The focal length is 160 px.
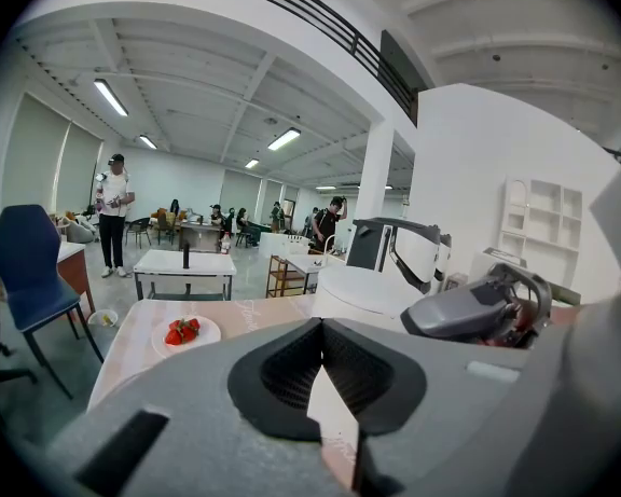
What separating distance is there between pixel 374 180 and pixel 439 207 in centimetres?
108.5

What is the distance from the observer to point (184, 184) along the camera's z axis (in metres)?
4.41

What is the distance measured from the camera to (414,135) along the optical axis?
2.01 m

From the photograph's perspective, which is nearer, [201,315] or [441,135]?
[201,315]

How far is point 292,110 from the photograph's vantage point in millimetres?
2126

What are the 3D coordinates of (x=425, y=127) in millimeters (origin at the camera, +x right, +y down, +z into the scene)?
(1883, -1997, 1919)

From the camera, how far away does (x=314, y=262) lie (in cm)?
186.6

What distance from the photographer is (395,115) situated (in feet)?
5.44

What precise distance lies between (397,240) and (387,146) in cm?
142.1

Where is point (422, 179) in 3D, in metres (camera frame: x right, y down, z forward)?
(1.715, -1.058, 2.062)

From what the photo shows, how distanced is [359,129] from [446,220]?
6.795 ft

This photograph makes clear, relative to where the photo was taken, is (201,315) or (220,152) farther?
(220,152)

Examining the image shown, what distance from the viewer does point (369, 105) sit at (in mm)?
1413

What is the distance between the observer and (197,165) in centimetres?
446.6

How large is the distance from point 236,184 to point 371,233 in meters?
5.14

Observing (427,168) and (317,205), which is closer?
(427,168)

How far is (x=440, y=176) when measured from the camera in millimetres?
1819
